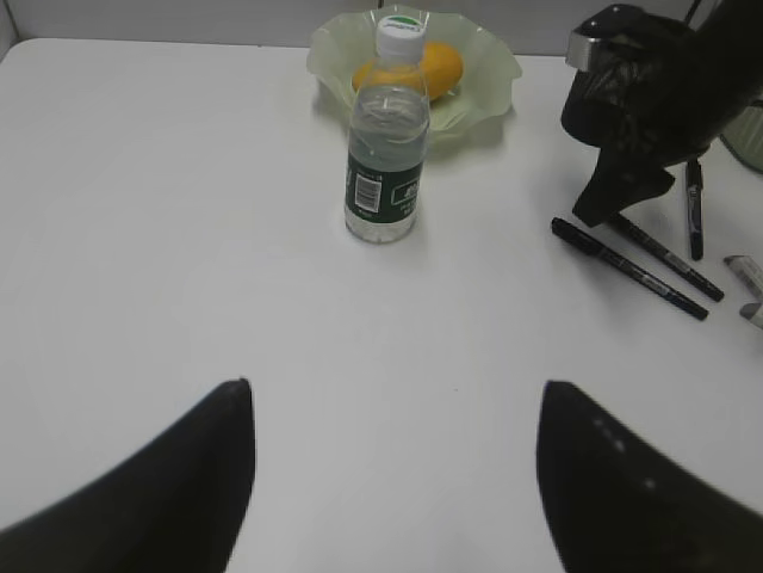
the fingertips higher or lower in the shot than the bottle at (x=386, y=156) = lower
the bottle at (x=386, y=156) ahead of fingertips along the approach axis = 32 centimetres
